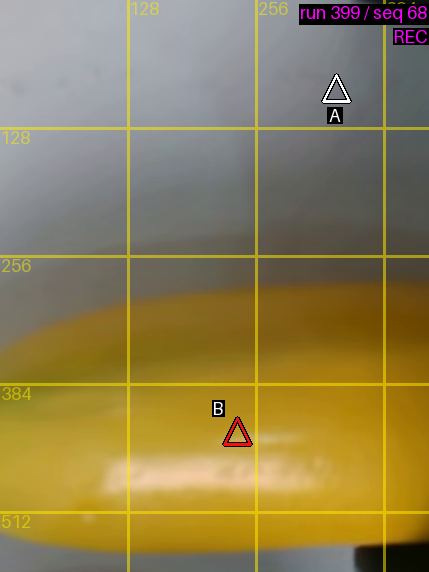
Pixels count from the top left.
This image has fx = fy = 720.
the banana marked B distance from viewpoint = 8 centimeters.
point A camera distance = 11 centimeters.
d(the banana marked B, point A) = 6 centimeters.
